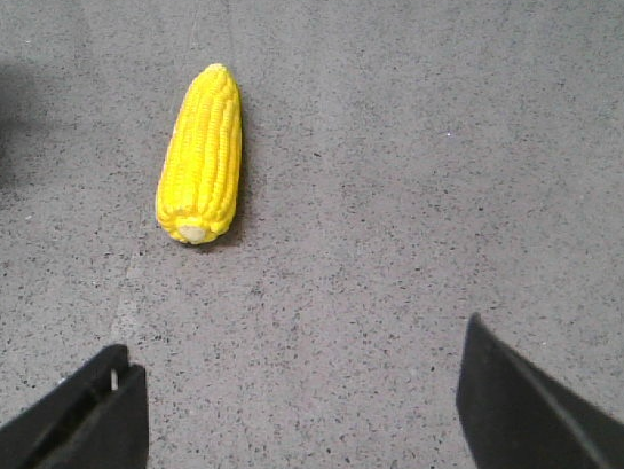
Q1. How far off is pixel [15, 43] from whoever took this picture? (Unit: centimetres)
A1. 53.9

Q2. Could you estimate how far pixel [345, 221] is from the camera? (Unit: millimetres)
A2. 395

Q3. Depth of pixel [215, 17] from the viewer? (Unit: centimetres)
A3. 57.4

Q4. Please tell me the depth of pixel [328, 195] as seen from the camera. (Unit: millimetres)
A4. 411

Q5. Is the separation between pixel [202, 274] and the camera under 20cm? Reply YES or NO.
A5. NO.

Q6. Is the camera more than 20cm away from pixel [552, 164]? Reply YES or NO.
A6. YES.

